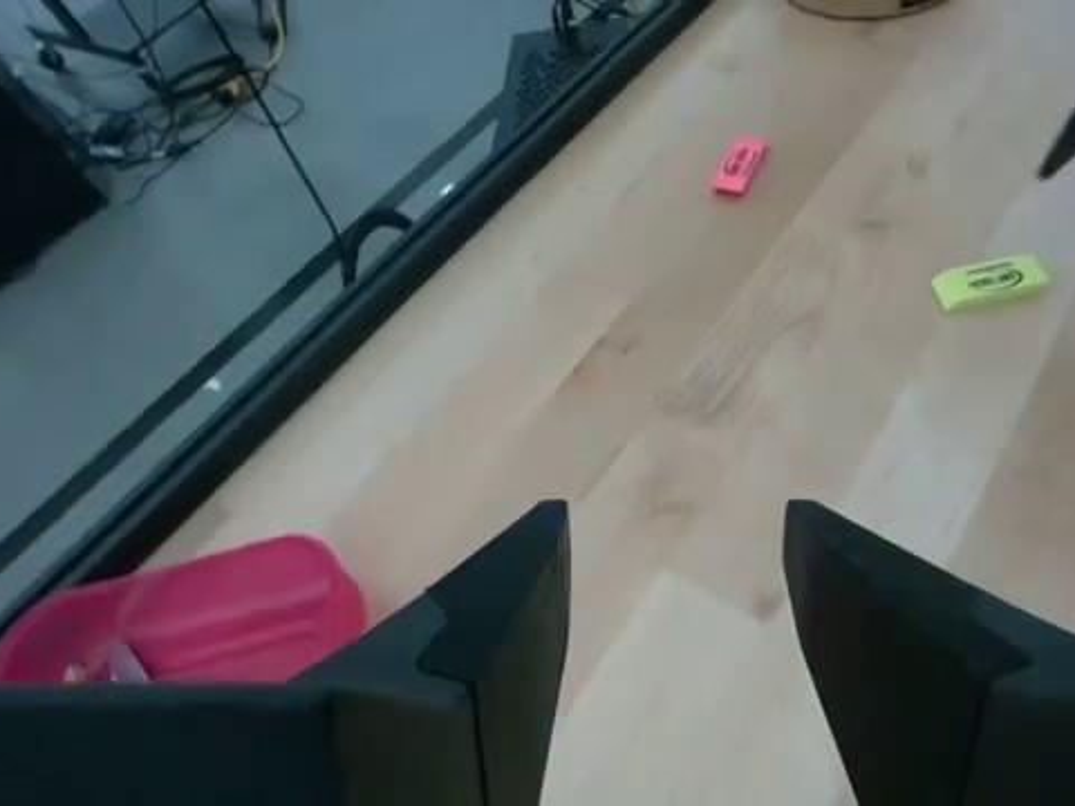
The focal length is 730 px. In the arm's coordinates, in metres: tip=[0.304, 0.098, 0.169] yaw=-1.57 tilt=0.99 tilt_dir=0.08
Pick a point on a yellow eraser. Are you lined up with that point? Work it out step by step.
Yellow eraser: pixel (995, 280)
Spot straight below the gripper: (711, 765)
Error right in the image ~ 0.152 m
Error up in the image ~ 0.204 m
Image right, in the arm's axes = (cos(yaw), sin(yaw)) = (cos(-1.57), sin(-1.57)) = (0.001, -1.000)
Image up, in the arm's axes = (-sin(yaw), cos(yaw)) = (1.000, 0.001)
Move = error right * image right + error up * image up = 0.152 * (0.001, -1.000) + 0.204 * (1.000, 0.001) = (0.204, -0.152) m
Target = tip + move = (0.304, 0.098) + (0.204, -0.152) = (0.508, -0.054) m
Length of the move = sqrt(0.204**2 + (-0.152)**2) = 0.254 m
Lined up (within 0.02 m)? 0.254 >= 0.02, so no
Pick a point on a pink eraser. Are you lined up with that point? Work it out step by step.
Pink eraser: pixel (746, 155)
Spot straight below the gripper: (711, 765)
Error right in the image ~ 0.047 m
Error up in the image ~ 0.318 m
Image right, in the arm's axes = (cos(yaw), sin(yaw)) = (cos(-1.57), sin(-1.57)) = (0.001, -1.000)
Image up, in the arm's axes = (-sin(yaw), cos(yaw)) = (1.000, 0.001)
Move = error right * image right + error up * image up = 0.047 * (0.001, -1.000) + 0.318 * (1.000, 0.001) = (0.318, -0.047) m
Target = tip + move = (0.304, 0.098) + (0.318, -0.047) = (0.622, 0.051) m
Length of the move = sqrt(0.318**2 + (-0.047)**2) = 0.321 m
Lined up (within 0.02 m)? 0.321 >= 0.02, so no
